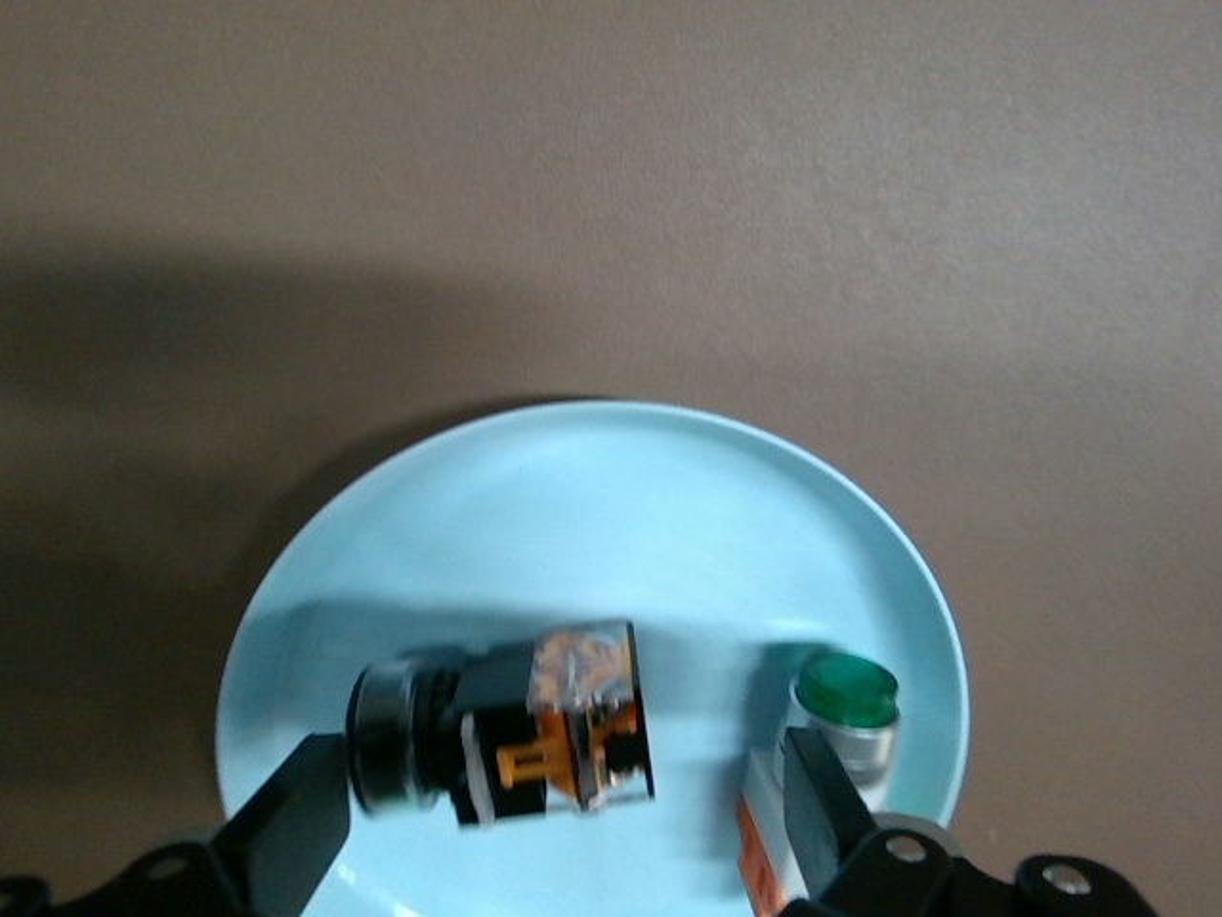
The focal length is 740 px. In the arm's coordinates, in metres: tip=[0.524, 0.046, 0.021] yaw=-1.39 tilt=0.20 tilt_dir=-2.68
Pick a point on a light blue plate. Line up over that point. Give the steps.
Light blue plate: pixel (676, 520)
Where the gripper would land: (570, 746)
Gap right in the image ≈ 0.028 m
Gap up in the image ≈ 0.042 m
Image right, in the arm's axes = (cos(yaw), sin(yaw)) = (cos(-1.39), sin(-1.39)) = (0.180, -0.984)
Image up, in the arm's axes = (-sin(yaw), cos(yaw)) = (0.984, 0.180)
Move = gap right · image right + gap up · image up = 0.028 · (0.180, -0.984) + 0.042 · (0.984, 0.180) = (0.046, -0.020) m
Target = tip + move = (0.524, 0.046) + (0.046, -0.020) = (0.570, 0.026) m
Length of the move = √(0.046² + (-0.020)²) = 0.050 m
Lined up before moving (within 0.02 m)? 0.050 ≥ 0.02, so no
